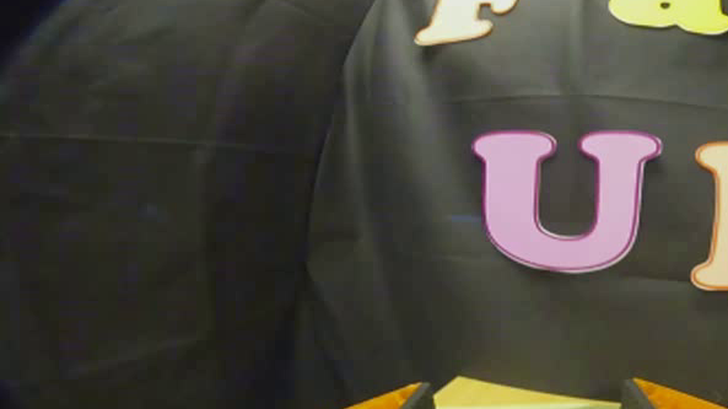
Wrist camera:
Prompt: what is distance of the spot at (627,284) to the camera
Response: Somewhere near 0.504 metres.

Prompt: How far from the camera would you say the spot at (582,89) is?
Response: It's 0.547 metres away.

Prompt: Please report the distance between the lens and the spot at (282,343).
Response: About 0.746 metres from the camera.

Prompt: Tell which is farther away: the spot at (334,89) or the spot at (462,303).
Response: The spot at (334,89).

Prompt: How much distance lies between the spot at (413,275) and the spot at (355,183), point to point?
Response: 0.253 metres or so.

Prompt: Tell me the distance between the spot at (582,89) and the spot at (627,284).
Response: The distance is about 0.389 metres.

